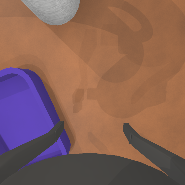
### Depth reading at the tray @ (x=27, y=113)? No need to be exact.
roughly 15 centimeters

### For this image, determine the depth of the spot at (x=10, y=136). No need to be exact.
roughly 16 centimeters

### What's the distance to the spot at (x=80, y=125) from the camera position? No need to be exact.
roughly 16 centimeters

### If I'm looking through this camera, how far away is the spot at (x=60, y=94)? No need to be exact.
roughly 15 centimeters

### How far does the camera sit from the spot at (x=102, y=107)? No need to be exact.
roughly 15 centimeters

